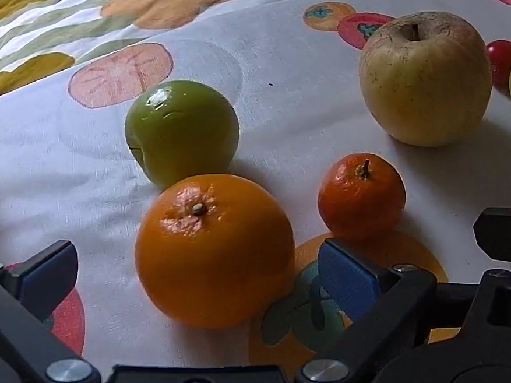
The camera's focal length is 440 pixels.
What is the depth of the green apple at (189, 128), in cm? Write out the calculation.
Real size ≈ 5.5 cm
Opposite edges: (127, 145), (236, 116)
Apparent size = √((236 − 127)² + (145 − 116)²) = 113 px
Distance from the camera = focal length × real size ÷ apparent size = 440 × 5.5 ÷ 113 = 21.4 cm
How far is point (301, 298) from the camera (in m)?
0.17
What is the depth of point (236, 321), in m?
0.15
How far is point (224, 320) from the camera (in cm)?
15.0
